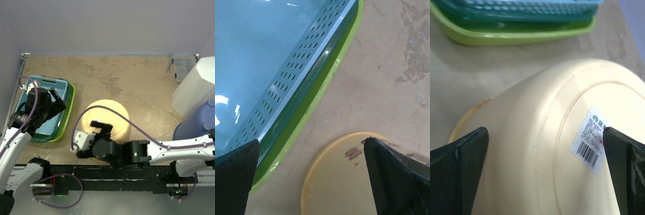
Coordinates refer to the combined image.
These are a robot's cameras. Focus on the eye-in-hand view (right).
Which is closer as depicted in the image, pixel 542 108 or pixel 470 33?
pixel 542 108

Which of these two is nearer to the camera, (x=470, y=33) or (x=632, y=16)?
(x=470, y=33)

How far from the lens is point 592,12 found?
41.2 centimetres

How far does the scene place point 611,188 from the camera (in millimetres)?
149

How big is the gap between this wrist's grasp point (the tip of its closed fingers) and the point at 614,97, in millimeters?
66

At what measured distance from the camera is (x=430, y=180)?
0.255ft

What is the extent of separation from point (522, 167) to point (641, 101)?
0.418 feet

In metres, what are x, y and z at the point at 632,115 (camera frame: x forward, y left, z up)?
(0.168, -0.085, -0.007)

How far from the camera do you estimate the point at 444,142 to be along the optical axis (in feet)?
1.046

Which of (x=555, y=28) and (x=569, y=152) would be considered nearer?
(x=569, y=152)

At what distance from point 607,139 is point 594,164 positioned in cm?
2.2

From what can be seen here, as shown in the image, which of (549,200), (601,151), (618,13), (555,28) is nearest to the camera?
(549,200)

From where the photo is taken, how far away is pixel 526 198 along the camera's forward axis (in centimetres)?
11.8

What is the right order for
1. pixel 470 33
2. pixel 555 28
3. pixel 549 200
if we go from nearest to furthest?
pixel 549 200, pixel 470 33, pixel 555 28

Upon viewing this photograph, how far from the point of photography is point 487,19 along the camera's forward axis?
1.005 ft

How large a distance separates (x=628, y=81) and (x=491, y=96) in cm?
26.0

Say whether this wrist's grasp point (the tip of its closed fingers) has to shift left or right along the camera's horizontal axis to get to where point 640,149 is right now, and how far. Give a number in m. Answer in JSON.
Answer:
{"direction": "right", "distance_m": 0.045}

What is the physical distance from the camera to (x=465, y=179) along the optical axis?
10.8cm

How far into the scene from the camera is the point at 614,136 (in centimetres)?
12.3

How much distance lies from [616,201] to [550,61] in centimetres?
36.0

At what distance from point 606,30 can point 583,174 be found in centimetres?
55.9

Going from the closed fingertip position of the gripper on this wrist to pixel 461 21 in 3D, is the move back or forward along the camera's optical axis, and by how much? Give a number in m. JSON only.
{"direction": "forward", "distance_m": 0.143}

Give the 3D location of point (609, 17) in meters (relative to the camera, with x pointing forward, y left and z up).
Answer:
(0.610, -0.231, 0.287)

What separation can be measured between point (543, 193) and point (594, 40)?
521 millimetres

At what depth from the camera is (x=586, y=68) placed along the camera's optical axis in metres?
0.156

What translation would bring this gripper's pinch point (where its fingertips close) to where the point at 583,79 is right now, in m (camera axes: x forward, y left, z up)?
(0.002, -0.030, 0.039)

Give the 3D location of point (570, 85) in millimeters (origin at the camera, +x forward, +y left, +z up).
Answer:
(145, -25, 17)
